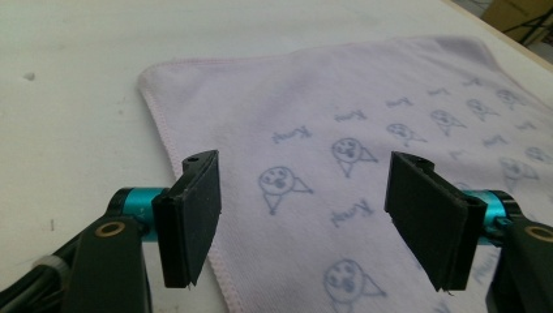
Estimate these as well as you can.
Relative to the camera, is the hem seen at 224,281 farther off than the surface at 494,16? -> no
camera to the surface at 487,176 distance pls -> It's about 20 centimetres away.
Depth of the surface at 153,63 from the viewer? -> Roughly 20 centimetres.
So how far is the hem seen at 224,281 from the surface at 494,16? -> 311 centimetres or so.
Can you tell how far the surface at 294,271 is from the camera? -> Approximately 13 centimetres.
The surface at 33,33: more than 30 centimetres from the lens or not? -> no
